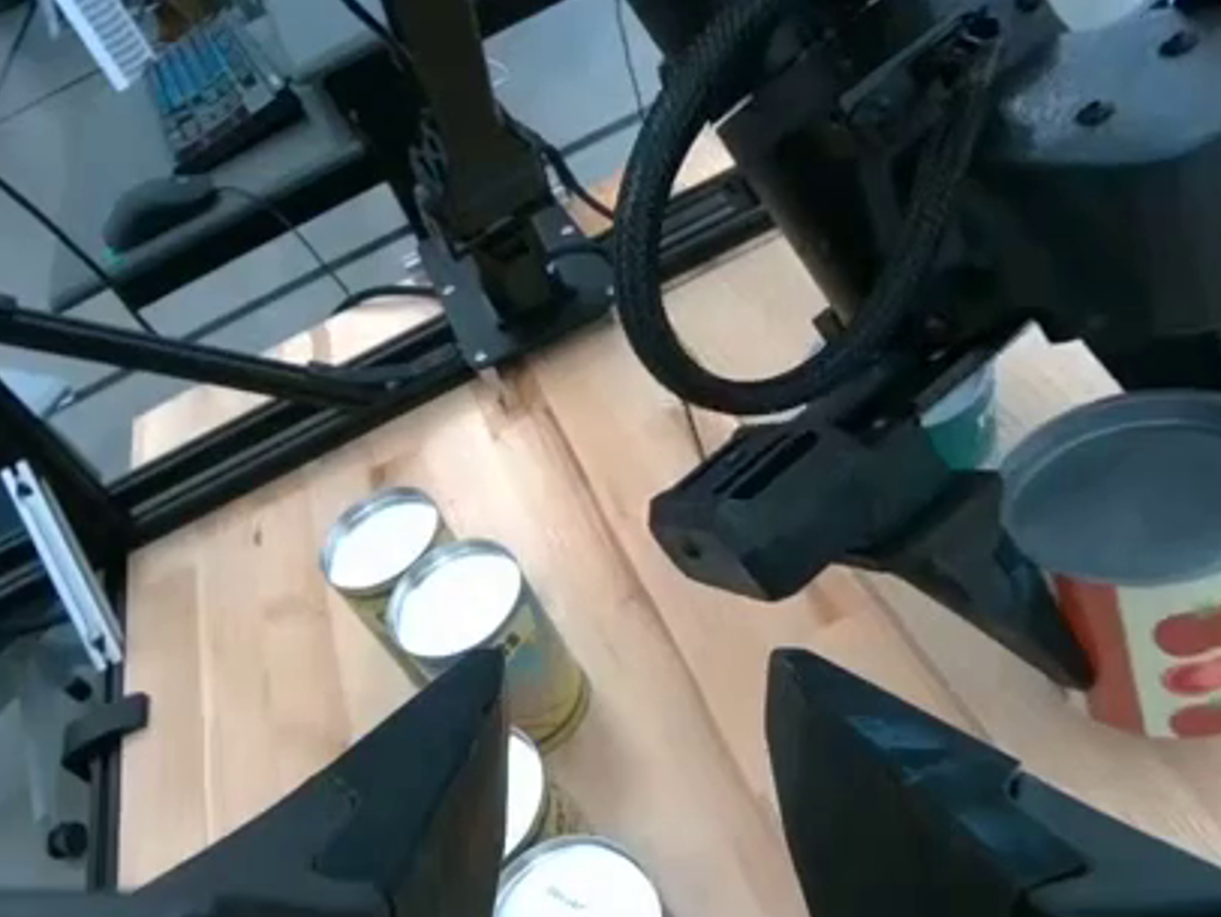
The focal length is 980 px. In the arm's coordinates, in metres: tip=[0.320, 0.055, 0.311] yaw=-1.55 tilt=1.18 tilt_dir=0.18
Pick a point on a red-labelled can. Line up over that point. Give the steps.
Red-labelled can: pixel (1162, 482)
Where the gripper would land: below the image
Error right in the image ≈ 0.101 m
Error up in the image ≈ 0.106 m
Image right, in the arm's axes = (cos(yaw), sin(yaw)) = (cos(-1.55), sin(-1.55)) = (0.021, -1.000)
Image up, in the arm's axes = (-sin(yaw), cos(yaw)) = (1.000, 0.021)
Move = error right · image right + error up · image up = 0.101 · (0.021, -1.000) + 0.106 · (1.000, 0.021) = (0.108, -0.099) m
New position = tip + move = (0.320, 0.055) + (0.108, -0.099) = (0.428, -0.044) m
Length of the move = √(0.108² + (-0.099)²) = 0.147 m
Lined up to begin with (within 0.02 m)? 0.147 ≥ 0.02, so no
